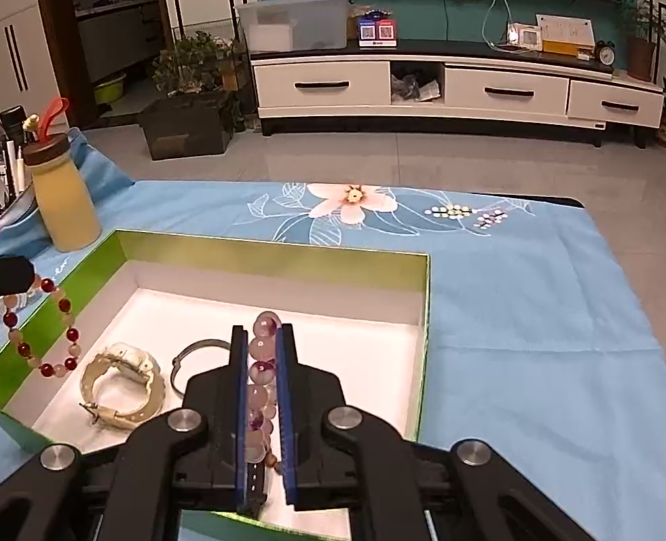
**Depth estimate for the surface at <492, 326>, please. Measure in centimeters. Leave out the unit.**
33.7

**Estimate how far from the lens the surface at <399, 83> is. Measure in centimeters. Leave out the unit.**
170.3

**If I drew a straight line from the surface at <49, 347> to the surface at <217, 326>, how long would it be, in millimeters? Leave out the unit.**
145

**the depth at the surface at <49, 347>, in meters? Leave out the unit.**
0.272

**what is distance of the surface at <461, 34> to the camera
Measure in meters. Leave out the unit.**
1.747

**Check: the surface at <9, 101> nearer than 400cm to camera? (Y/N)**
Y

